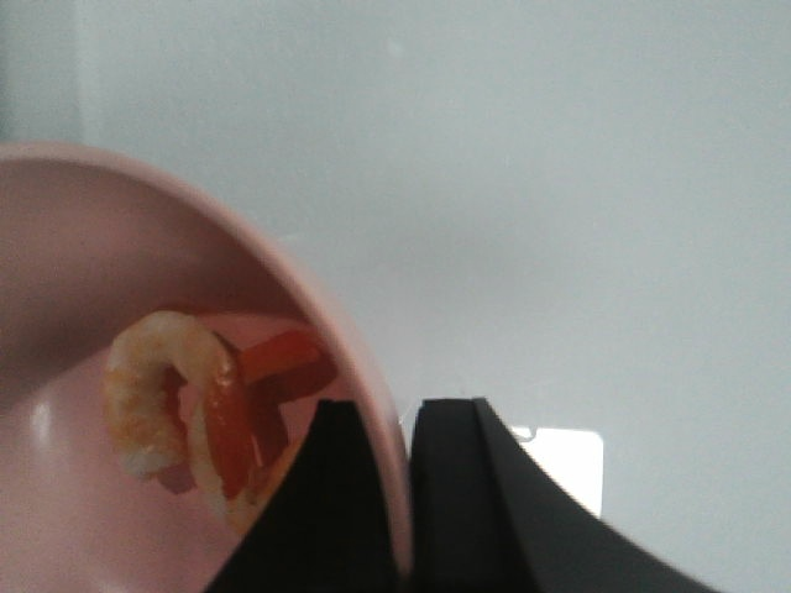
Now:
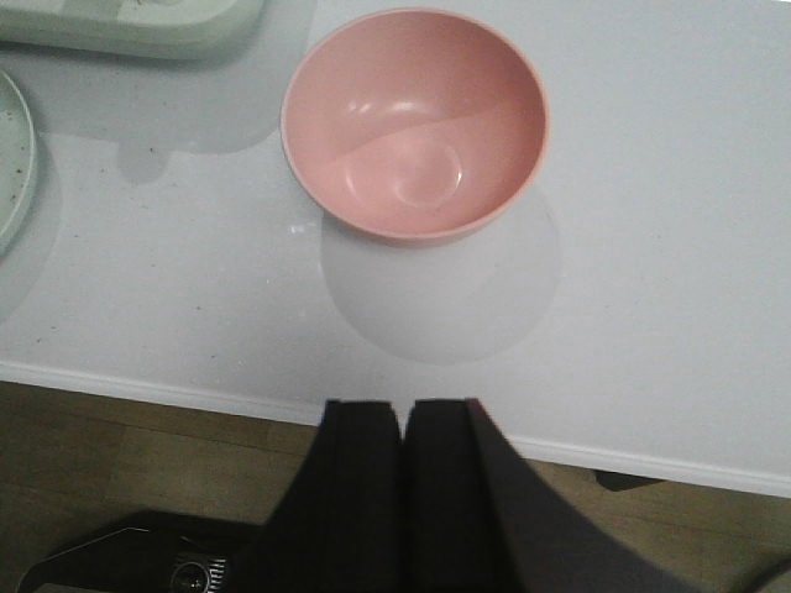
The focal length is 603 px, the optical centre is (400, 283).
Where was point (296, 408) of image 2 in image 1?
out of view
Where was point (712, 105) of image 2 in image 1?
[741, 326]
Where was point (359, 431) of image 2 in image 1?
on the gripper
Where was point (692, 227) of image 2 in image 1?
[710, 552]
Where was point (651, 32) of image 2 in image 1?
[640, 192]
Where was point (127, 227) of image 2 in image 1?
out of view
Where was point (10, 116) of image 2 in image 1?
out of view
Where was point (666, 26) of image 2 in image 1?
[665, 175]
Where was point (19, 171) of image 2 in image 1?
out of view
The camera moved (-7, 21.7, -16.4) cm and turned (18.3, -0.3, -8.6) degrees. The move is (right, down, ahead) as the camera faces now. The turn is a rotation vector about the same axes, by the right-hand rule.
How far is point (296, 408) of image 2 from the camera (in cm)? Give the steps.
In image 1: out of view, so can't triangulate
Depth: about 31.6 cm
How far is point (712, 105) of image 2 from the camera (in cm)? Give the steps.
In image 1: (741, 326)
Lens distortion: small
Corrected for the turn = (741, 326) rotated by (-18.3, 0.3, 8.6) degrees = (751, 589)
Parallax in y = 589 - 105 = 484 px
Pixels from centre = 589 - 283 = 306 px
Depth = (focal length * move down - pixels from centre * move ahead) / parallax = (603 * 21.7 - 306 * (-16.4)) / 484 = (13085.1 - (-5018.4)) / 484 = 18103.5 / 484 = 37.4 cm
